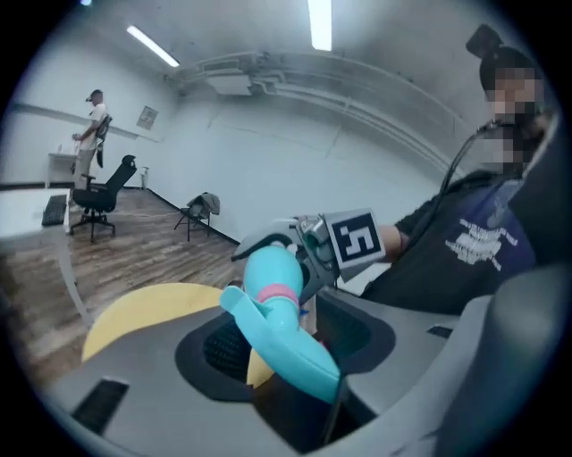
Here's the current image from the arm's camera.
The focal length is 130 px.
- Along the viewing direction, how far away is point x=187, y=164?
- 283.7 cm
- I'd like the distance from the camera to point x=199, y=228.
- 274.0 cm
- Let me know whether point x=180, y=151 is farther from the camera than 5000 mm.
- No
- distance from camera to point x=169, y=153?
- 291.3 cm
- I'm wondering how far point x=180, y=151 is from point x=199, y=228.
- 232.4 cm
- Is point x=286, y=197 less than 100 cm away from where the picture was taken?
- No
